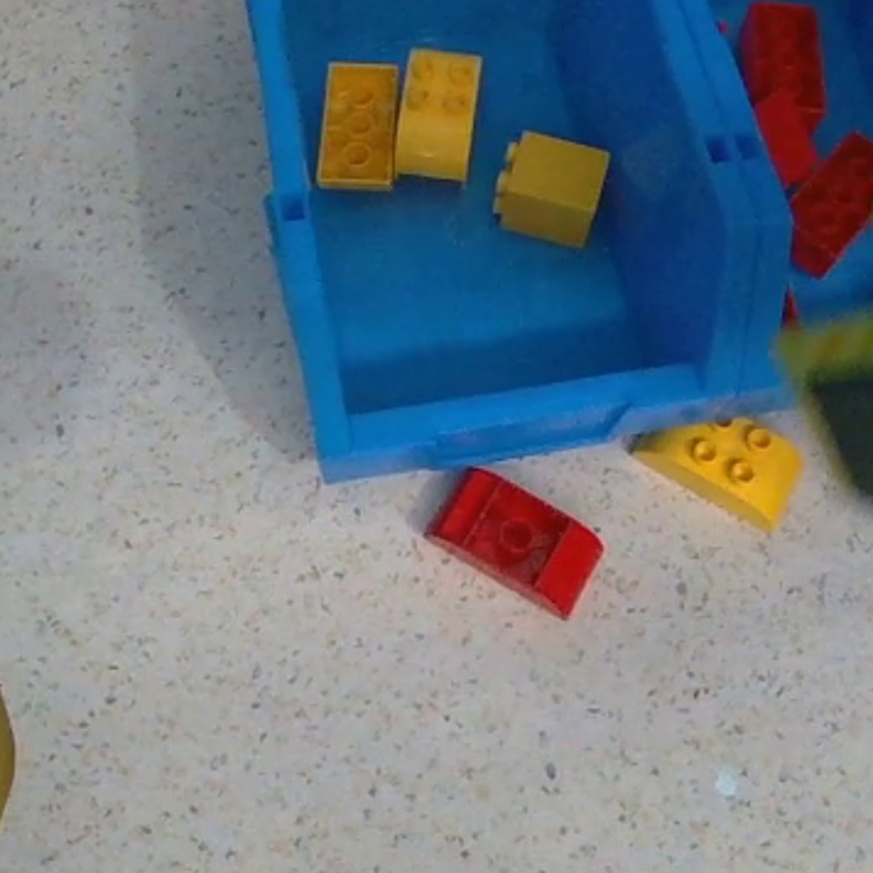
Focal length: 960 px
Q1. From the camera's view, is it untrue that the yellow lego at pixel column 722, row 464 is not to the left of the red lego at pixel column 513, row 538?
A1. no

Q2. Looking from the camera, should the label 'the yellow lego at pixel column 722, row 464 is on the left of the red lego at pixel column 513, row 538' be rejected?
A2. yes

